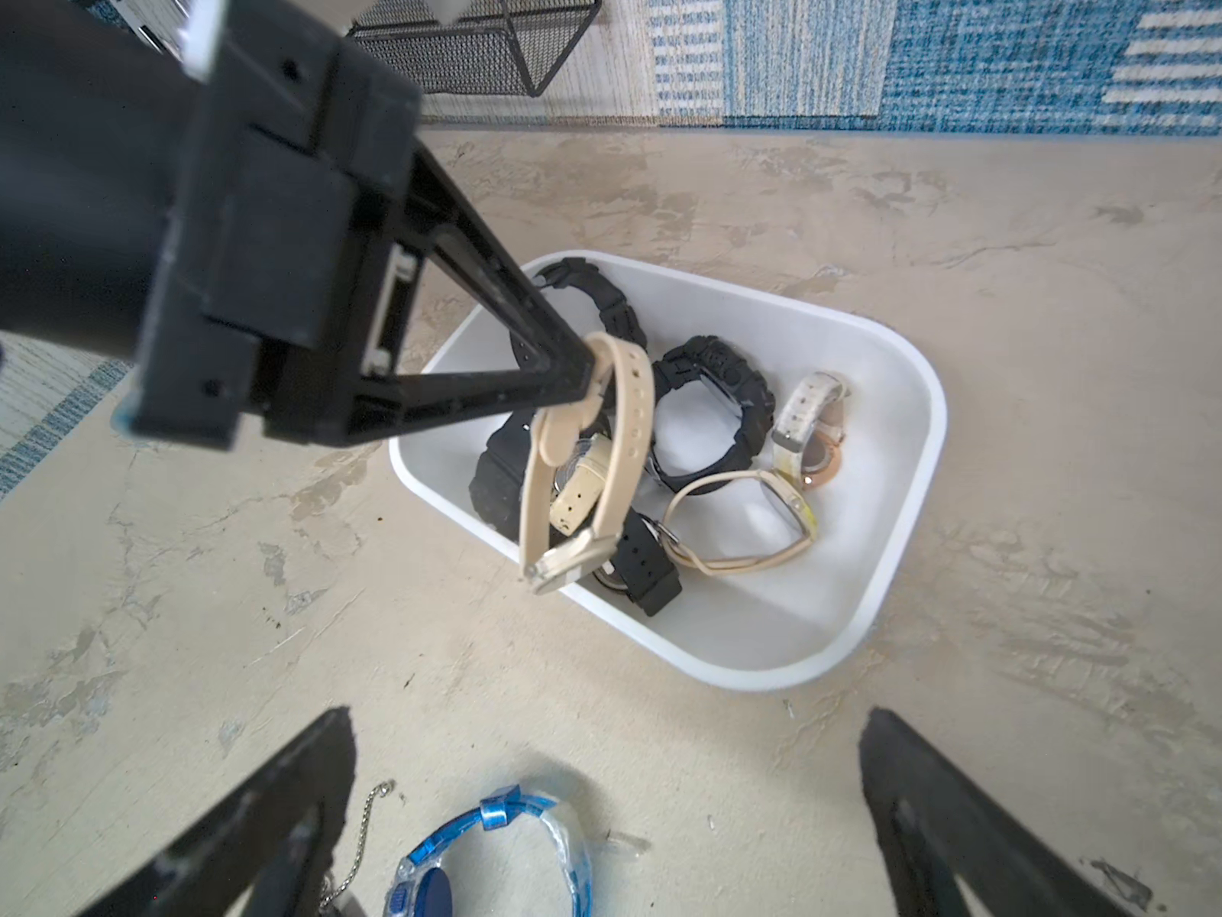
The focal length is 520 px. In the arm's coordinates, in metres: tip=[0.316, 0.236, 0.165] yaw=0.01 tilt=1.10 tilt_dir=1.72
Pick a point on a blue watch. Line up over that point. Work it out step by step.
Blue watch: at (493, 859)
Spot straight below the gripper: (700, 807)
Offset right in the picture ~ -0.091 m
Offset up in the picture ~ -0.018 m
Picture right, in the arm's axes = (cos(yaw), sin(yaw)) = (cos(0.01), sin(0.01)) = (1.000, 0.010)
Picture up, in the arm's axes = (-sin(yaw), cos(yaw)) = (-0.010, 1.000)
Move = offset right * picture right + offset up * picture up = -0.091 * (1.000, 0.010) + (-0.018) * (-0.010, 1.000) = (-0.091, -0.019) m
Goal = tip + move = (0.316, 0.236) + (-0.091, -0.019) = (0.225, 0.217) m
Length of the move = sqrt((-0.091)**2 + (-0.019)**2) = 0.093 m
Lined up before the move (within 0.02 m)? 0.093 >= 0.02, so no
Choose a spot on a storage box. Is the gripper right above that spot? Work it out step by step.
Storage box: at (914, 383)
Spot straight below the gripper: (700, 807)
Offset right in the picture ~ 0.110 m
Offset up in the picture ~ 0.138 m
Picture right, in the arm's axes = (cos(yaw), sin(yaw)) = (cos(0.01), sin(0.01)) = (1.000, 0.010)
Picture up, in the arm's axes = (-sin(yaw), cos(yaw)) = (-0.010, 1.000)
Move = offset right * picture right + offset up * picture up = 0.110 * (1.000, 0.010) + 0.138 * (-0.010, 1.000) = (0.109, 0.139) m
Goal = tip + move = (0.316, 0.236) + (0.109, 0.139) = (0.425, 0.375) m
Length of the move = sqrt(0.109**2 + 0.139**2) = 0.177 m
Lined up (within 0.02 m)? 0.177 >= 0.02, so no
